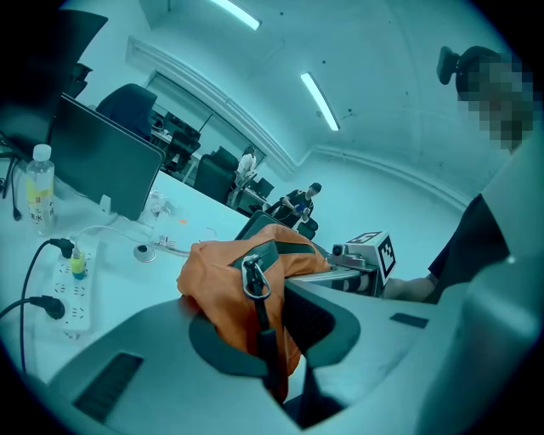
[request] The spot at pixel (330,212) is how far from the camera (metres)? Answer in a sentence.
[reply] The camera is 2.25 m from the spot at pixel (330,212).
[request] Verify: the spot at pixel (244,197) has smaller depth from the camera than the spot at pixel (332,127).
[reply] Nope
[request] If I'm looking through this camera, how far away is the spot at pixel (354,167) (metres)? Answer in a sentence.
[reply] Its depth is about 2.27 m.
